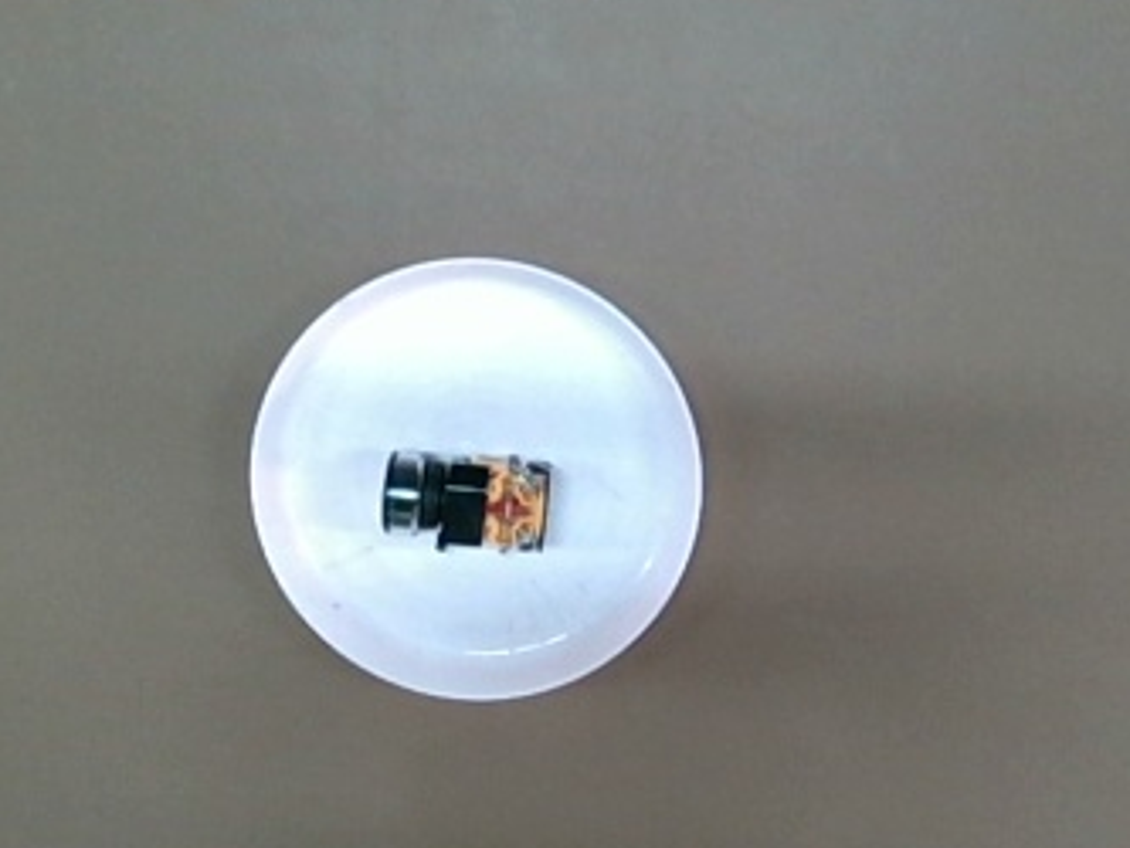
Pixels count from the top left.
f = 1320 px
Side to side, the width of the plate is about 7 inches.
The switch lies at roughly 21 inches from the camera.
